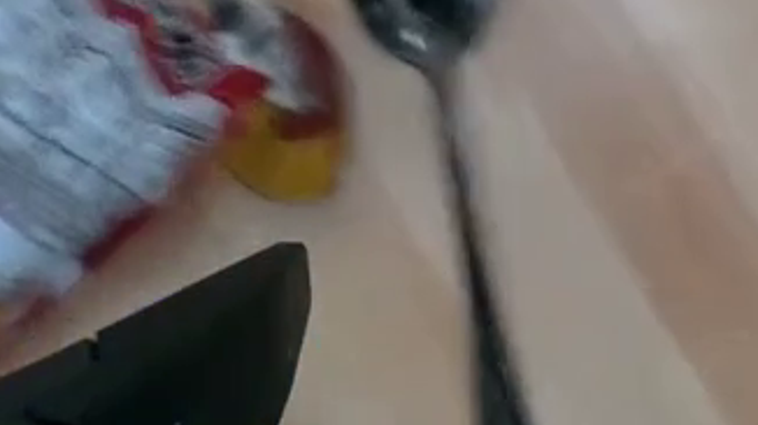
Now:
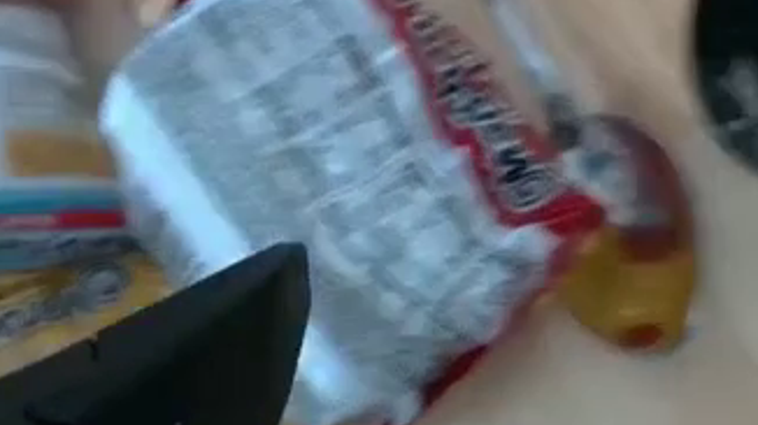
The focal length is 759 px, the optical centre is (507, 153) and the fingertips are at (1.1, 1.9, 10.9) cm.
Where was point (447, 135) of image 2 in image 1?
[110, 9]
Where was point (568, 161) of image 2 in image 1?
[229, 44]
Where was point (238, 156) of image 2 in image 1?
out of view
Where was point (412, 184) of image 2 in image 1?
[75, 53]
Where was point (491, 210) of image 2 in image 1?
[160, 80]
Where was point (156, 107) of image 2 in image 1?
out of view
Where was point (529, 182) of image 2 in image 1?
[194, 58]
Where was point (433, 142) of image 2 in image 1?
[95, 15]
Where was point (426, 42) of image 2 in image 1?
out of view
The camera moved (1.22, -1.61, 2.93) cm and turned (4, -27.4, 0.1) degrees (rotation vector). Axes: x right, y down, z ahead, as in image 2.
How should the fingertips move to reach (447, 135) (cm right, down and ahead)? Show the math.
In image 1: (110, 9)
Lens distortion: small
Without the rotation = (110, 9) rotated by (-4, 27.4, -0.1) degrees = (506, 78)
Shift in x = 506 - 447 = 59 px
Pixels from centre = 506 - 507 = -1 px
Depth = (focal length * move right - pixels from centre * move ahead) / shift = (759 * 1.22 - (-1) * 2.93) / 59 = (925.98 - (-2.93)) / 59 = 928.91 / 59 = 15.7 cm
Right of the camera = (x - centre x) * depth / focal length = (447 - 507) * 15.7 / 759 = -1.2 cm
Down from the camera = (y - centre y) * depth / focal length = (135 - 153) * 15.7 / 759 = -0.4 cm
From the fingertips = (right, down, depth) - fingertips = (-1.2, -0.4, 15.7) - (1.1, 1.9, 10.9) = (-2.3, -2.3, 4.8) cm
Between the fingers? no
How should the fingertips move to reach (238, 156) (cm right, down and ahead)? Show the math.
In image 1: out of view, so can't triangulate
Depth: about 16.2 cm
Right of the camera = (x - centre x) * depth / focal length = (238 - 507) * 16.2 / 759 = -5.7 cm
Down from the camera = (y - centre y) * depth / focal length = (156 - 153) * 16.2 / 759 = 0.1 cm
From the fingertips = (right, down, depth) - fingertips = (-5.7, 0.1, 16.2) - (1.1, 1.9, 10.9) = (-6.8, -1.8, 5.3) cm
Between the fingers? no
